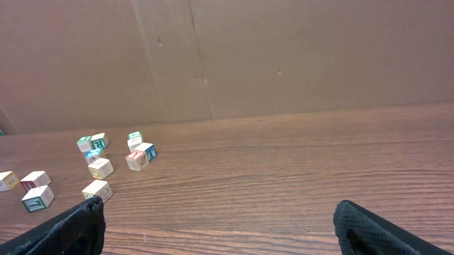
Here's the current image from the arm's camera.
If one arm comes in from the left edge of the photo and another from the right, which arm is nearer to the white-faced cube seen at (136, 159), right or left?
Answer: left
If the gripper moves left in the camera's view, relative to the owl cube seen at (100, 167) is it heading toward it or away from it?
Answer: toward it
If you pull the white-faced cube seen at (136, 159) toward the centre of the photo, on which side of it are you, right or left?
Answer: right
